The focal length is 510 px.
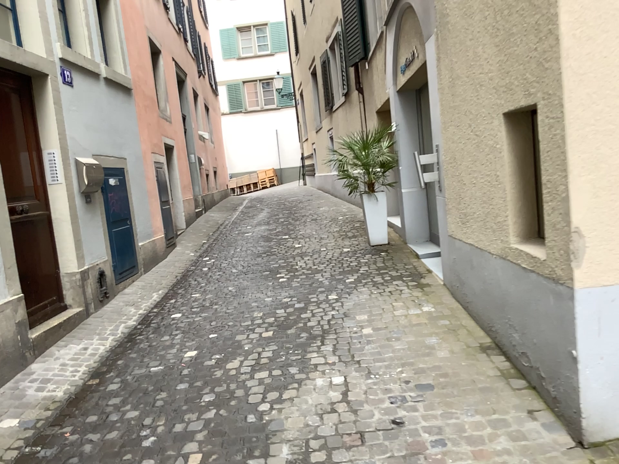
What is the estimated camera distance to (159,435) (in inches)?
109

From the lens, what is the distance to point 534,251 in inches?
101

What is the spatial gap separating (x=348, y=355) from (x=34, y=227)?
285 centimetres

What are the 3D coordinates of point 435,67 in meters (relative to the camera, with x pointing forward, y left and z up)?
(4.10, -1.05, 1.32)

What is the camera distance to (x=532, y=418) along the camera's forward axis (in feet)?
8.30

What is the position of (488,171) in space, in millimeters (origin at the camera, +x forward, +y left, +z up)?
(3121, -1120, 369)

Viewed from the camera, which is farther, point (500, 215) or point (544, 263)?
point (500, 215)

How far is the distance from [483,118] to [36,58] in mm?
3653

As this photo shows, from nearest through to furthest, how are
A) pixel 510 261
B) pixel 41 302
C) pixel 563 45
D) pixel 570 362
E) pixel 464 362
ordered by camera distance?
pixel 563 45 < pixel 570 362 < pixel 510 261 < pixel 464 362 < pixel 41 302

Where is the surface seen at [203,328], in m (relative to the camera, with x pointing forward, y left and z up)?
(4.32, 0.85, -0.81)

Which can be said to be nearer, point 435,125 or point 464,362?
point 464,362

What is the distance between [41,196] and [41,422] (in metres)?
2.18

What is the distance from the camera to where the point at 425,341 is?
356cm

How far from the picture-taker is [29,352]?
12.4ft

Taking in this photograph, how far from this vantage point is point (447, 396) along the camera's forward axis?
281 cm

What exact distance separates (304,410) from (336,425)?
0.78ft

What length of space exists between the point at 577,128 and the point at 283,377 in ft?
7.11

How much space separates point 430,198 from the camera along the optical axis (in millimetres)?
4770

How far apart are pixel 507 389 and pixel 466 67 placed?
2003 millimetres

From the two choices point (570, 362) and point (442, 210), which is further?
point (442, 210)

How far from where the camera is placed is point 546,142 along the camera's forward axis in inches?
89.9

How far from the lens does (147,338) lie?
423 centimetres

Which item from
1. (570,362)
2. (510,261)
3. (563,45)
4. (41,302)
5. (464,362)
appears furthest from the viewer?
(41,302)
